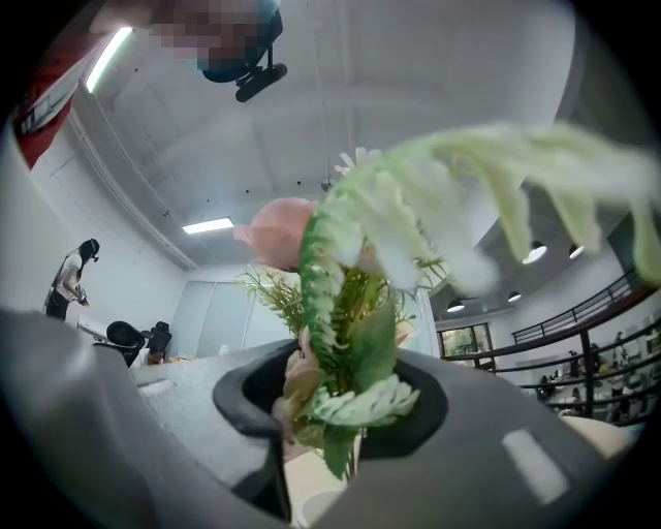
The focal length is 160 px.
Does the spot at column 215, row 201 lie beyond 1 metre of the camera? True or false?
true
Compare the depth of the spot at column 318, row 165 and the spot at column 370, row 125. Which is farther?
I'd go with the spot at column 318, row 165.
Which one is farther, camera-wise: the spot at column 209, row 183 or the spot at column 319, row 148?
The spot at column 209, row 183 is further away.
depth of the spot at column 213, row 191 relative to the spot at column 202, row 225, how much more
The spot at column 213, row 191 sits 0.38 metres further back.
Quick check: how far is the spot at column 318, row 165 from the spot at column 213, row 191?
approx 2.28 metres
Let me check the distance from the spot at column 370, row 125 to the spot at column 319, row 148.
The distance is about 0.83 metres.
